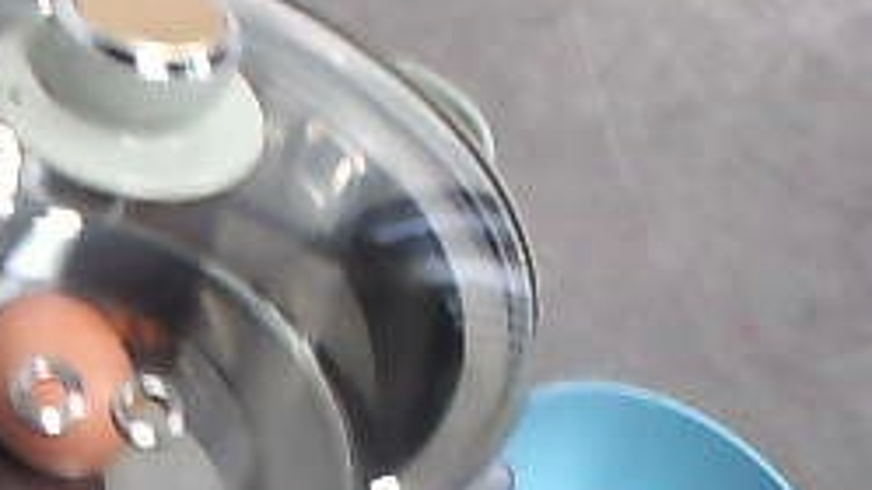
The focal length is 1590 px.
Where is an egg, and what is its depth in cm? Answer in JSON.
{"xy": [50, 365], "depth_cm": 42.4}
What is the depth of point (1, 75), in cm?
38.7
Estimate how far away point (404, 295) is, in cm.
48.5
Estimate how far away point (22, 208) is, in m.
0.488
